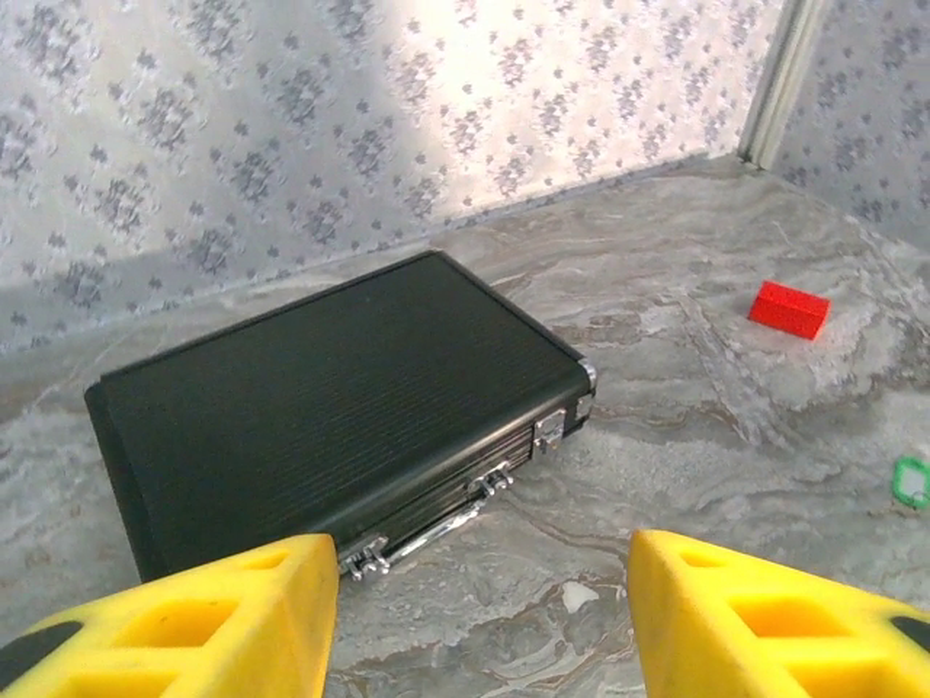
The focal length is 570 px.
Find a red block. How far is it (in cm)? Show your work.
Position in the image: (786, 309)
Edges: (782, 330), (796, 289)
Size in pixels = sqrt((796 - 782)^2 + (330 - 289)^2) = 43 px
Real size ≈ 4.0 cm
Distance from the camera = focal length * real size / size in pixels = 570 * 4.0 / 43 = 53.0 cm
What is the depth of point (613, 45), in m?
0.652
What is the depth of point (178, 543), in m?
0.297
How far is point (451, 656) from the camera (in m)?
0.319
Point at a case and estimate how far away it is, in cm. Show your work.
Position in the image: (364, 413)
Edges: (124, 519), (572, 348)
Size in pixels = sqrt((572 - 124)^2 + (519 - 348)^2) = 480 px
Real size ≈ 29.4 cm
Distance from the camera = focal length * real size / size in pixels = 570 * 29.4 / 480 = 34.9 cm
